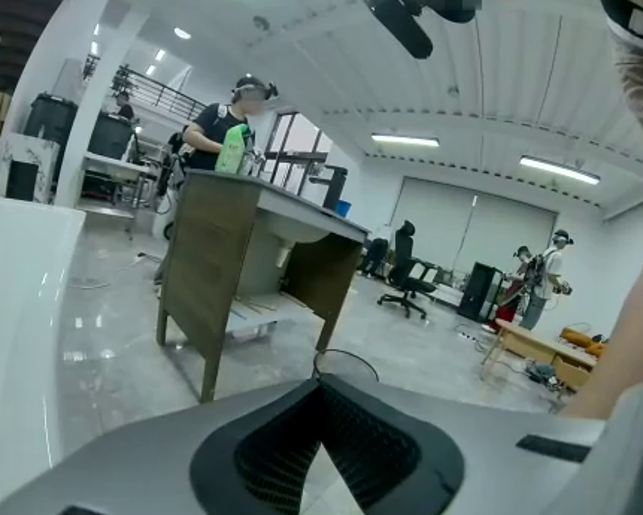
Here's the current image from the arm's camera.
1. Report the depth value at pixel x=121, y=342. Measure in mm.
Approximately 726 millimetres.
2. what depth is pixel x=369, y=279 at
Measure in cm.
Approximately 427.1 centimetres.
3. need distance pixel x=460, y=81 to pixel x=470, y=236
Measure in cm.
Approximately 313.6 centimetres.
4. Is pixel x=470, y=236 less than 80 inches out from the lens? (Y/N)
N.
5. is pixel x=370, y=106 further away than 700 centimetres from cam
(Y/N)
N.
